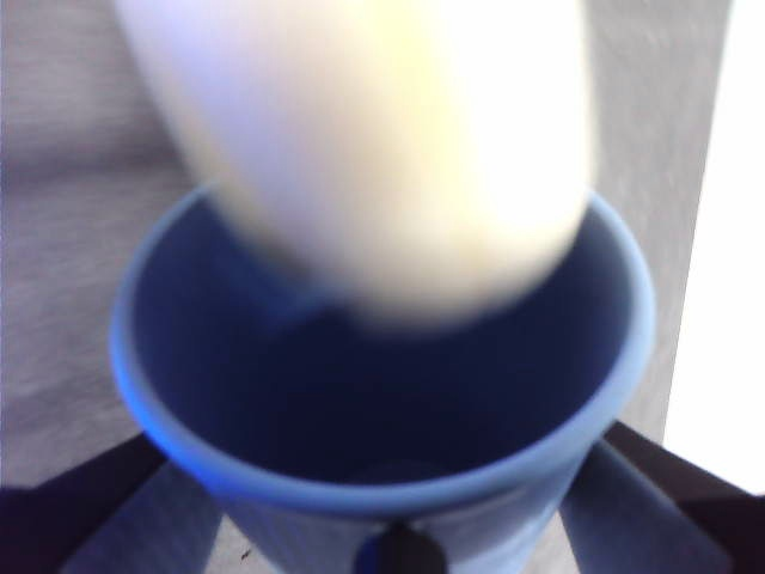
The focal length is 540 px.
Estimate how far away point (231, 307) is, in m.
0.107
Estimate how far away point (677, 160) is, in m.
0.552
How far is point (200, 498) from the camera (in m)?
0.094
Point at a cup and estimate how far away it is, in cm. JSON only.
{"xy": [330, 433], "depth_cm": 14.5}
